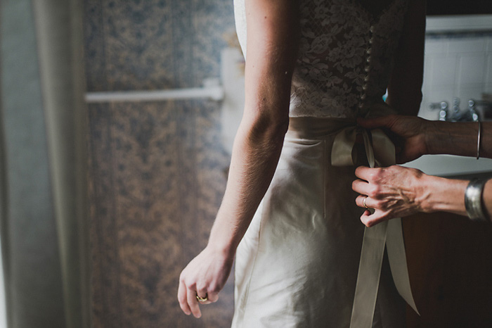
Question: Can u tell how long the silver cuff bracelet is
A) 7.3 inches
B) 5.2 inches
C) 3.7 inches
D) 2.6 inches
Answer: D

